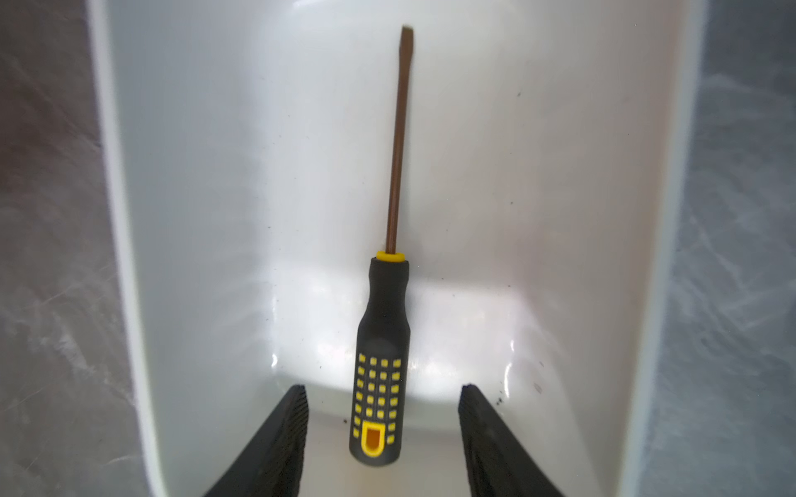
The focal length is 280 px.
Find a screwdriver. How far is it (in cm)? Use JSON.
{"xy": [382, 334], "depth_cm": 12.9}
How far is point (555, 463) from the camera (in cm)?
10.8
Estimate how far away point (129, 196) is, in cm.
9.2
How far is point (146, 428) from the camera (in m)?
0.10
